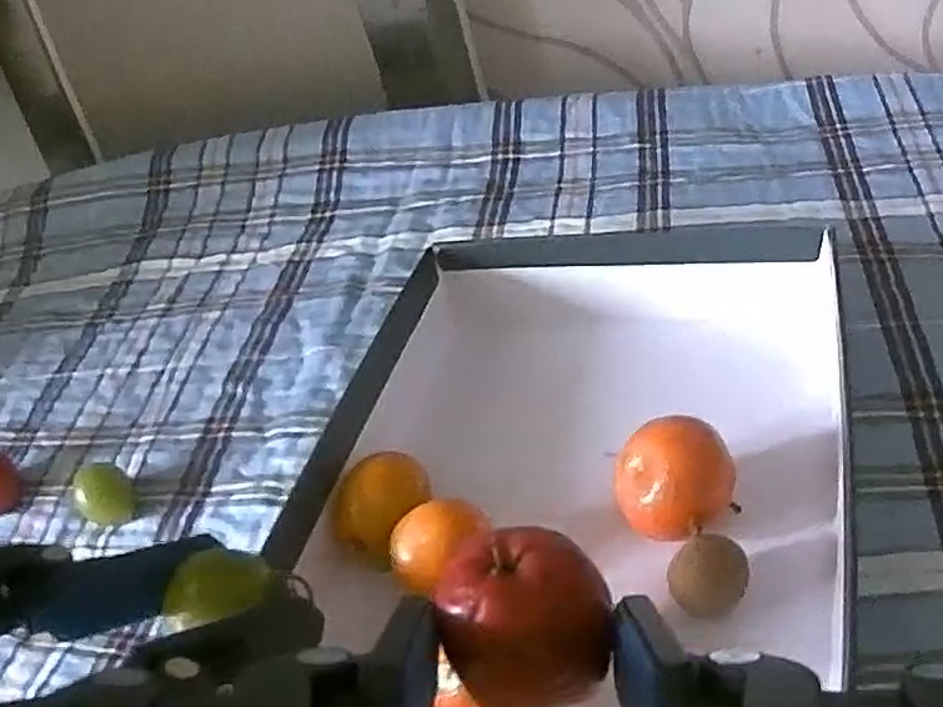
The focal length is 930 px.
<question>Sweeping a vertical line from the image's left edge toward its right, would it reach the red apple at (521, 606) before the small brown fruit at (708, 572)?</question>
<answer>yes</answer>
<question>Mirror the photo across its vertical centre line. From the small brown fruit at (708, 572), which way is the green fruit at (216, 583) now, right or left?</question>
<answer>right</answer>
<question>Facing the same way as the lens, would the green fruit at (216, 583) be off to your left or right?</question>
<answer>left</answer>
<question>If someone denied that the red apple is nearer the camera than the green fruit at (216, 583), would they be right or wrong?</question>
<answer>wrong</answer>
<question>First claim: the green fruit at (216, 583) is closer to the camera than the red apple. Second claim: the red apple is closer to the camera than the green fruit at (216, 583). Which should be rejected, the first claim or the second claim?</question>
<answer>the first claim</answer>
